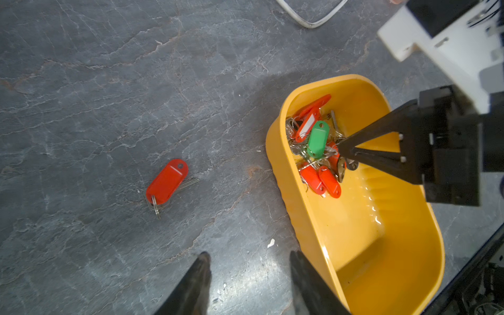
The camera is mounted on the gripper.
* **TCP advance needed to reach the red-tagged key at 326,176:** 142 millimetres
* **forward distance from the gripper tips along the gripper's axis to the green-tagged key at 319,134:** 165 millimetres
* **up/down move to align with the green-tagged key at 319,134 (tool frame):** 9 millimetres up
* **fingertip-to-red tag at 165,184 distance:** 123 millimetres
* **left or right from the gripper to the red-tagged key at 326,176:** right
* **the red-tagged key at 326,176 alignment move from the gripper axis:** 103 millimetres right / 40 millimetres down
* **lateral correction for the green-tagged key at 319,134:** right
